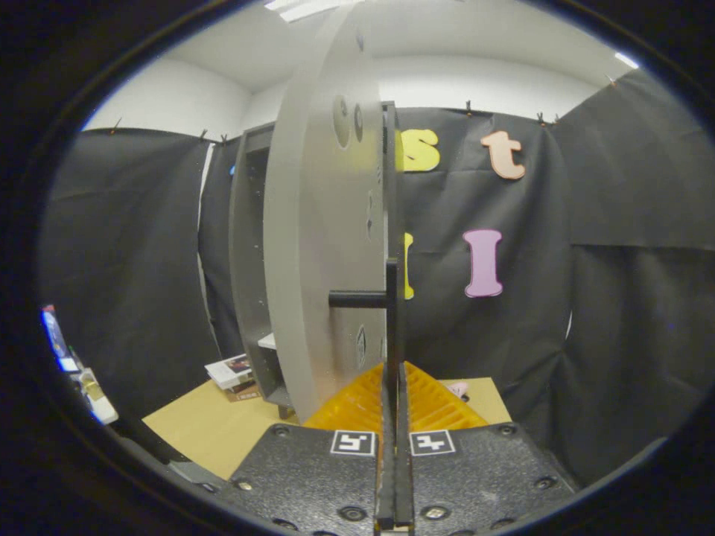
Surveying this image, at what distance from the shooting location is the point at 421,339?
0.95 meters

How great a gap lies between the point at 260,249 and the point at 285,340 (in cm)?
60.6

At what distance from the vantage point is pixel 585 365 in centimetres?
58.9

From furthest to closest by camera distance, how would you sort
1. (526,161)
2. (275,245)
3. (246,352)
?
(526,161) → (246,352) → (275,245)

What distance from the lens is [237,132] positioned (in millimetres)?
1187

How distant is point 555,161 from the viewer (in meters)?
0.73

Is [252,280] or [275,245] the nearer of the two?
[275,245]

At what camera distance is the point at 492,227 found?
85.9cm

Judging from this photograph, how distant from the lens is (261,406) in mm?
663

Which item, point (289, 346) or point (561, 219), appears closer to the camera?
point (289, 346)

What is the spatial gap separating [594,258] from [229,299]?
1633 mm

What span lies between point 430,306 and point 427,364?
304 mm

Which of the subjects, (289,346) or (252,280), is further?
(252,280)

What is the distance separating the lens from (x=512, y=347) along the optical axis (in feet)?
2.80

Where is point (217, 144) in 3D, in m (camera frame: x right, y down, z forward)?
(-0.861, -0.836, 1.081)

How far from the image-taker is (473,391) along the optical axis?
2.461 feet

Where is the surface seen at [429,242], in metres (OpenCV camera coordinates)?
(0.282, -0.119, 0.932)

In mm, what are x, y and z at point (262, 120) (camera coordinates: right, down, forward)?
(-625, -1040, 1155)

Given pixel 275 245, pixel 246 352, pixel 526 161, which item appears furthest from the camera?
pixel 526 161

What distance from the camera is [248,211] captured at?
1.912ft

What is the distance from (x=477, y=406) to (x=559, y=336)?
549mm

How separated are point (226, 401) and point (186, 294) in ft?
2.13

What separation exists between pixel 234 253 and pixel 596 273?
1221mm
